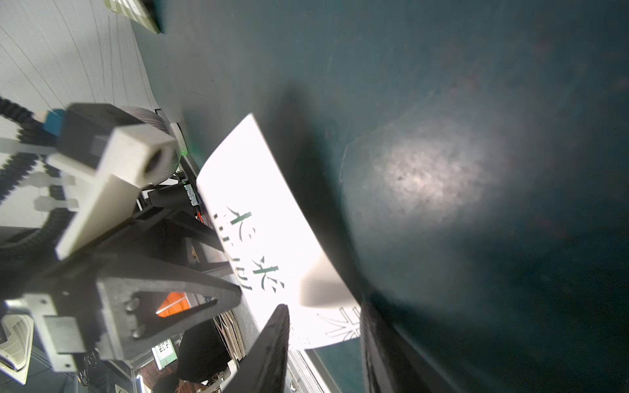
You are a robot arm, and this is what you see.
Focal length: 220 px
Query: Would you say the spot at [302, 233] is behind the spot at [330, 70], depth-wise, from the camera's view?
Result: yep
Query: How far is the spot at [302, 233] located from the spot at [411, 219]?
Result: The spot at [302, 233] and the spot at [411, 219] sit about 0.051 m from each other.
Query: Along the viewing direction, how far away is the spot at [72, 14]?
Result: From where the picture was taken, the spot at [72, 14] is about 0.383 m away.
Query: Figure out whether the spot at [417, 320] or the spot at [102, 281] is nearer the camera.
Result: Of the spot at [102, 281] and the spot at [417, 320], the lower depth value goes to the spot at [417, 320].
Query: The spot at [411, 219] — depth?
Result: Along the camera's viewing axis, the spot at [411, 219] is 0.066 m out.
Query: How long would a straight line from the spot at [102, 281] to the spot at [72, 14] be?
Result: The estimated distance from the spot at [72, 14] to the spot at [102, 281] is 0.524 m.
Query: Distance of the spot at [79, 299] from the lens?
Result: The camera is separated from the spot at [79, 299] by 0.123 m.
